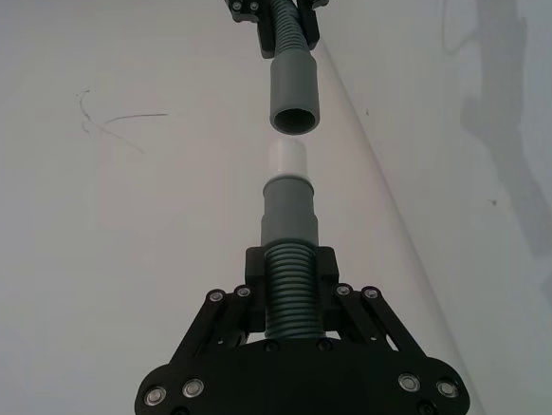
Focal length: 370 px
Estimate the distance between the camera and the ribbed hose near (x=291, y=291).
Its depth is about 15.0 centimetres.
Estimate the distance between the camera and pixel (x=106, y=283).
Its depth is about 45.8 centimetres.
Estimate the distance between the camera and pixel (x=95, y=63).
Its depth is about 59.2 centimetres.
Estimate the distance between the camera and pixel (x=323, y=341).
Its depth is about 11.3 centimetres.
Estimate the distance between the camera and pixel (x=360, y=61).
Its depth is about 50.4 centimetres.
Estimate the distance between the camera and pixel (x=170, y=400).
Its depth is about 9.6 centimetres.
